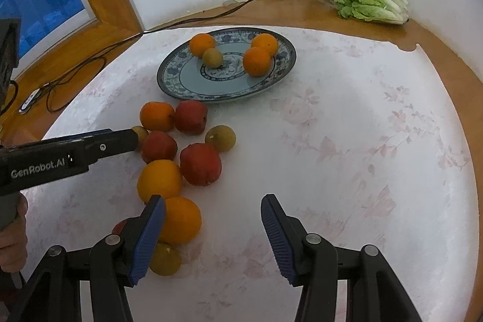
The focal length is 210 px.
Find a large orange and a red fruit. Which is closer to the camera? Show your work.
Large orange: pixel (183, 217), depth ≈ 12.7 cm
Red fruit: pixel (200, 159), depth ≈ 15.1 cm
Comparison: 12.7 < 15.1
Closer: large orange
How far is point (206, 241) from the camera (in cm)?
14.0
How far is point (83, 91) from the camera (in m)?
0.334
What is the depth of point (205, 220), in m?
0.149
